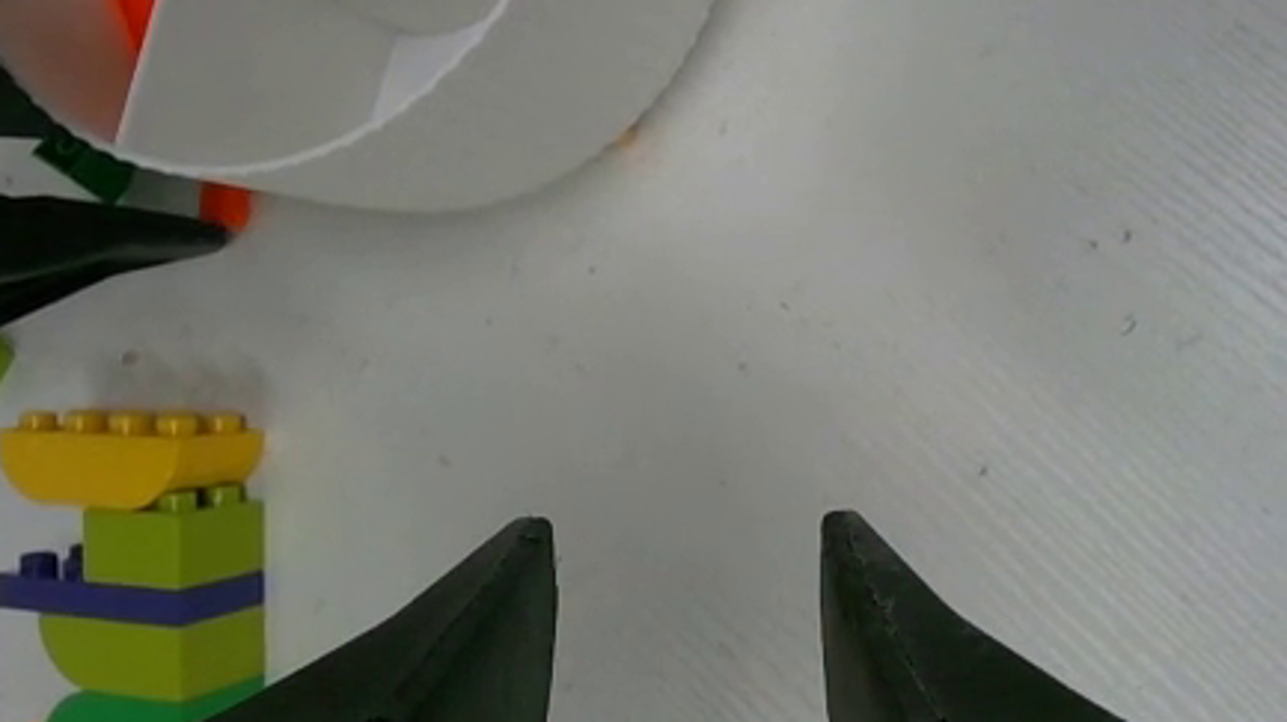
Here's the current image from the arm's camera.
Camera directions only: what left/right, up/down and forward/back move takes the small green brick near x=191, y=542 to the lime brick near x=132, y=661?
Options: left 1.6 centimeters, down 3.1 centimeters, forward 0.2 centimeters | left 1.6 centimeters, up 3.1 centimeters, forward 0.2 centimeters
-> left 1.6 centimeters, down 3.1 centimeters, forward 0.2 centimeters
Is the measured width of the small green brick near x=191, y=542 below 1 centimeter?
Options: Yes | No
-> No
